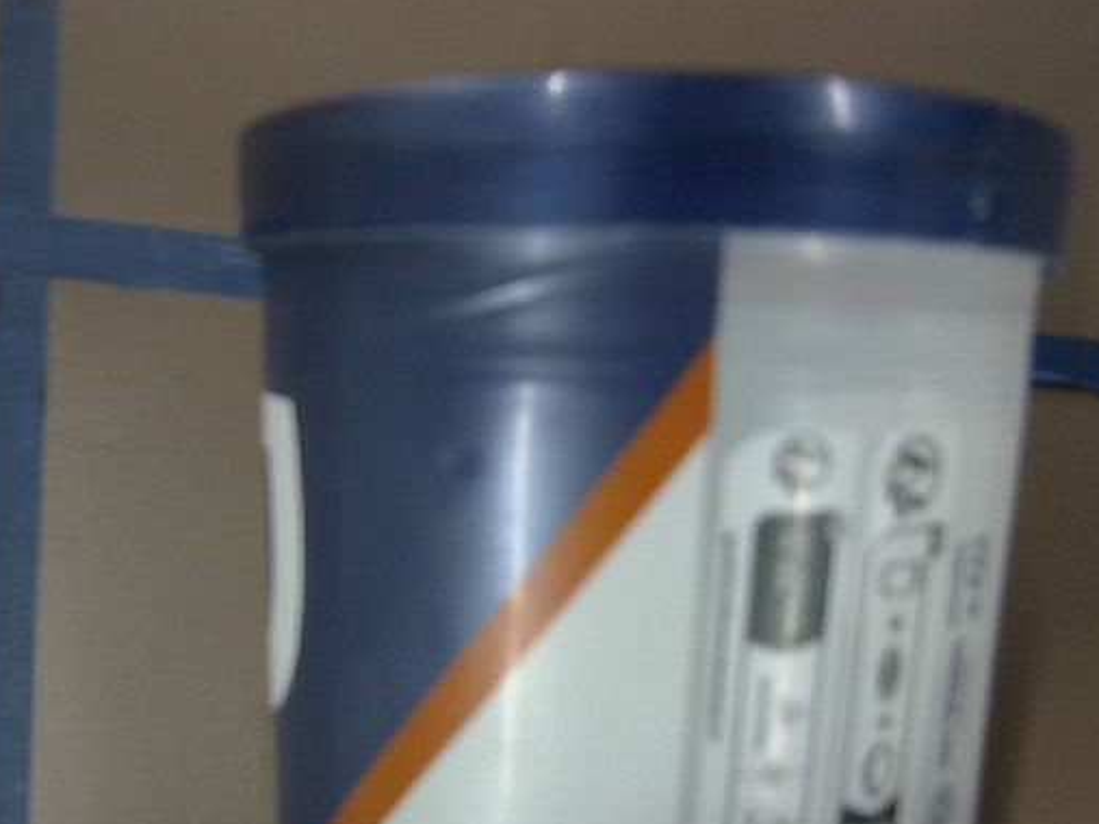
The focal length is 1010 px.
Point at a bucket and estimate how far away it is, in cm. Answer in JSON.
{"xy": [651, 356], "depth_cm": 7.4}
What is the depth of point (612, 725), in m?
0.080
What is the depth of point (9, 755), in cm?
17.7
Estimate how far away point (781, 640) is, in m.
0.078
